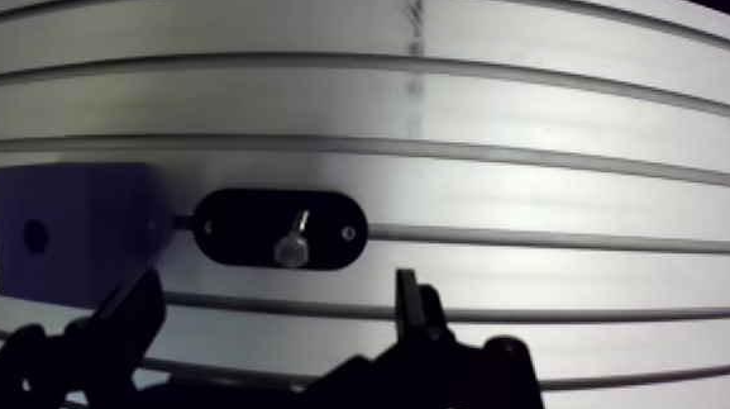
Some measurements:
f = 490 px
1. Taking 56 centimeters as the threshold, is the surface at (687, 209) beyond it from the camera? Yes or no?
no
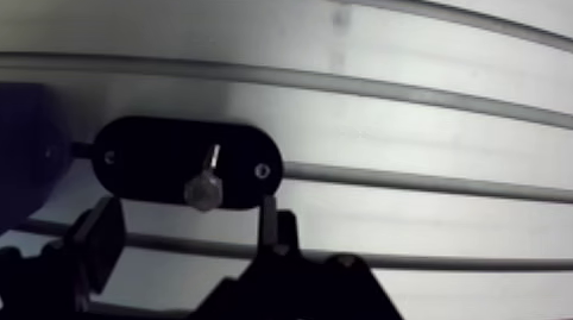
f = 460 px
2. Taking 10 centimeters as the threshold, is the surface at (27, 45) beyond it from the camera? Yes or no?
yes
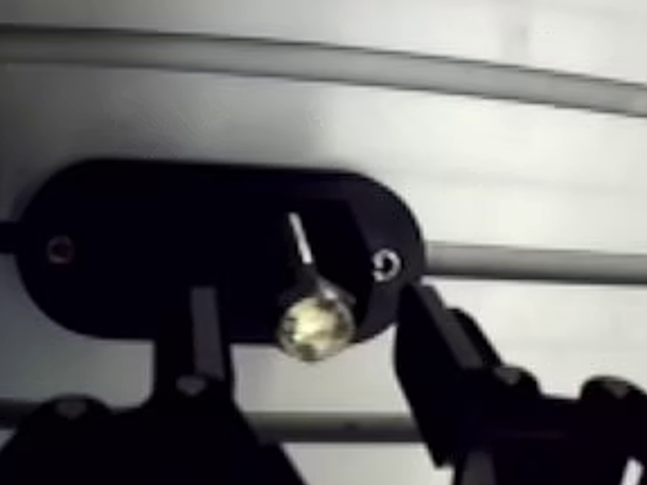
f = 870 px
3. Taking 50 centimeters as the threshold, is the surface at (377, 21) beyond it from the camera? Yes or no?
no
